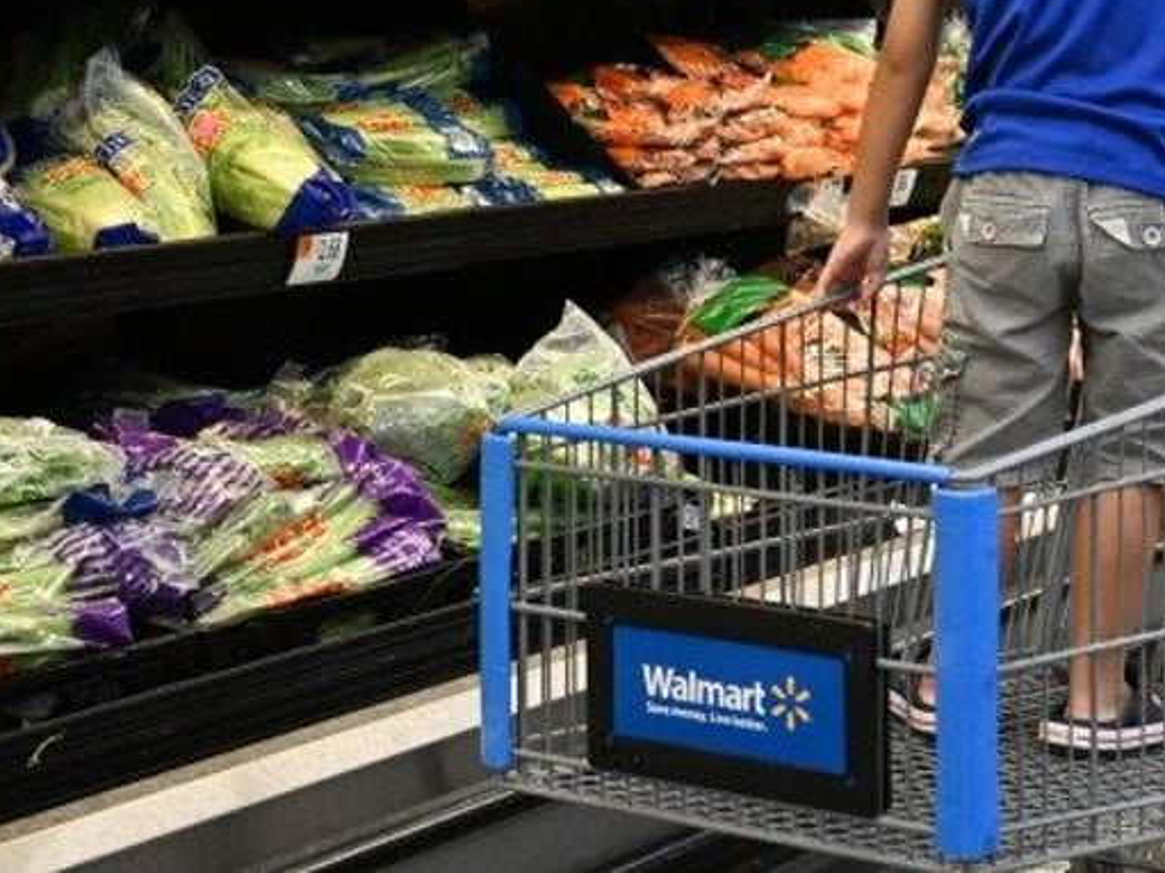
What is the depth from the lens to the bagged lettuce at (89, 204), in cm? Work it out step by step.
Opposite edges: (20, 173), (158, 240)
True size parallel to the image plane ≈ 17.4 cm
Size in pixels = sqrt((158 - 20)^2 + (240 - 173)^2) = 153 px
Focal length ≈ 2940 px
Depth = focal length * true size / size in pixels = 2940 * 17.4 / 153 = 334.4 cm
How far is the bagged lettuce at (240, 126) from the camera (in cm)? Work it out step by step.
Opposite edges: (155, 18), (331, 230)
True size parallel to the image plane ≈ 33.6 cm
Size in pixels = sqrt((331 - 155)^2 + (230 - 18)^2) = 276 px
Depth = focal length * true size / size in pixels = 2940 * 33.6 / 276 = 357.9 cm
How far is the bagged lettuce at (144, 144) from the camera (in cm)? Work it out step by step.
Opposite edges: (68, 94), (216, 232)
True size parallel to the image plane ≈ 23.9 cm
Size in pixels = sqrt((216 - 68)^2 + (232 - 94)^2) = 202 px
Depth = focal length * true size / size in pixels = 2940 * 23.9 / 202 = 347.9 cm
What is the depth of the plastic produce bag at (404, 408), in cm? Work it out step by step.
Opposite edges: (323, 377), (474, 464)
True size parallel to the image plane ≈ 22.5 cm
Size in pixels = sqrt((474 - 323)^2 + (464 - 377)^2) = 174 px
Depth = focal length * true size / size in pixels = 2940 * 22.5 / 174 = 380.2 cm
